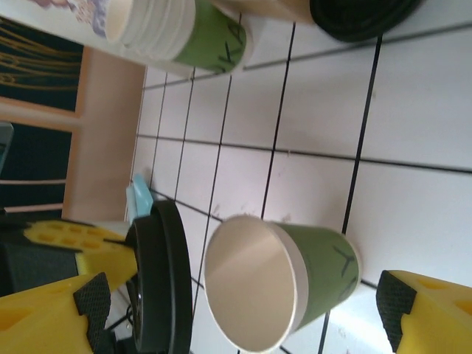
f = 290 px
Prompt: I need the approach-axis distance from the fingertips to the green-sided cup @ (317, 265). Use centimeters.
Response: That'd be 7.6 centimeters.

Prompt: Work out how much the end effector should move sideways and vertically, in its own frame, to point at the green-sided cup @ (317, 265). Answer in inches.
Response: It's 2.0 inches to the right and 2.4 inches down in the gripper's frame.

